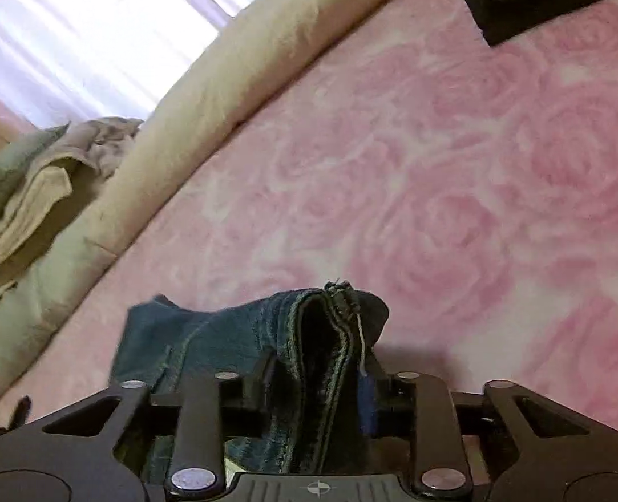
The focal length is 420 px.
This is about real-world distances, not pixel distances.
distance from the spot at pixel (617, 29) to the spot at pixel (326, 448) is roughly 11 inches
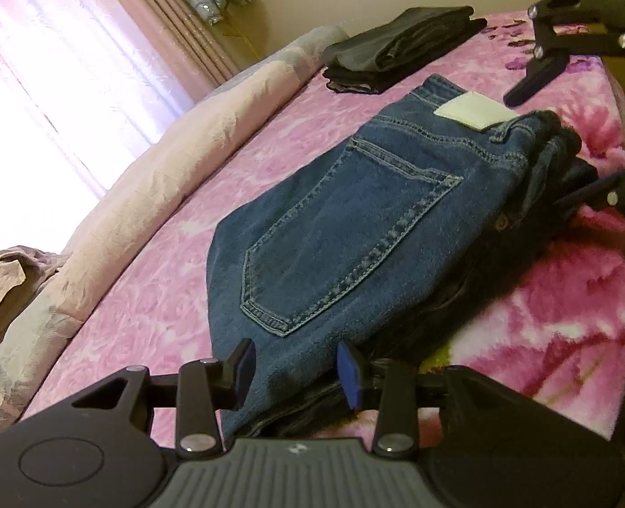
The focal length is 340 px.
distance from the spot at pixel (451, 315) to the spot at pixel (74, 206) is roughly 60 inches
